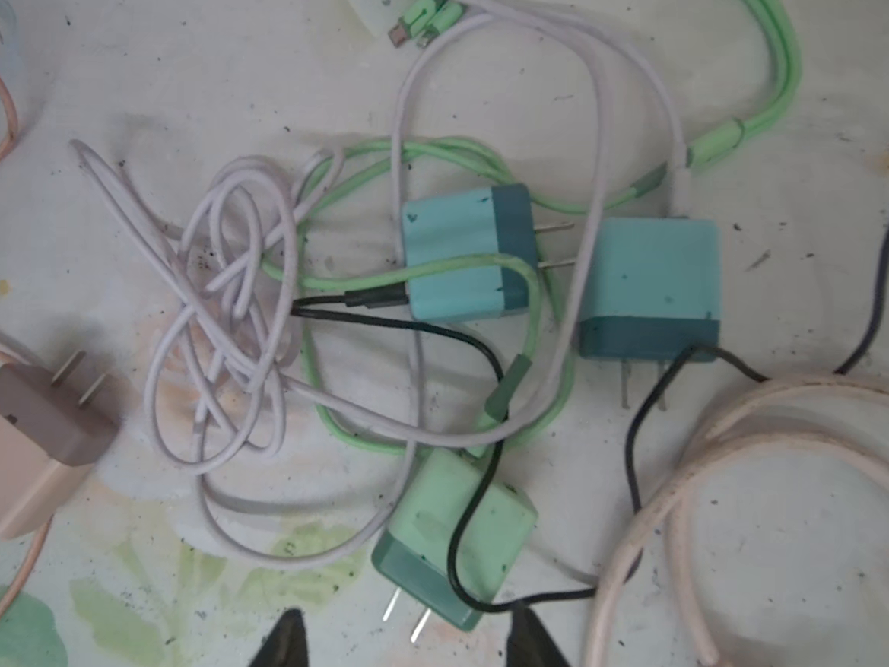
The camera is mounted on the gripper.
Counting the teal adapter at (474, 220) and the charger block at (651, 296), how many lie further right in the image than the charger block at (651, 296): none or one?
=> none
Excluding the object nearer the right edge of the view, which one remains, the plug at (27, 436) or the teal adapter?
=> the plug
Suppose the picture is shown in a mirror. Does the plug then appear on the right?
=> yes
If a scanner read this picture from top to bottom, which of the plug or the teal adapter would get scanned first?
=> the teal adapter
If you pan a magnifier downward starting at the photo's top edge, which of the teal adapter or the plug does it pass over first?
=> the teal adapter
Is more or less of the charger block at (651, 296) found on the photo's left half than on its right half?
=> less
